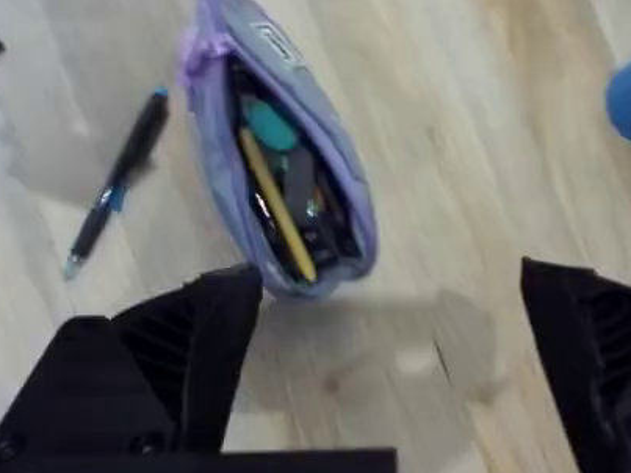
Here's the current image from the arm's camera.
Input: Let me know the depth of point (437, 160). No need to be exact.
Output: 44cm
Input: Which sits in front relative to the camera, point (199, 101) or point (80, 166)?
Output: point (199, 101)
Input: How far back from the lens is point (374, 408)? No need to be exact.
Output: 42cm
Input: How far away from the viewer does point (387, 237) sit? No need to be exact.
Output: 43cm
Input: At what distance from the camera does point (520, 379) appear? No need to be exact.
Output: 43cm
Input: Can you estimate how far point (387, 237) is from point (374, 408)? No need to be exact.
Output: 13cm
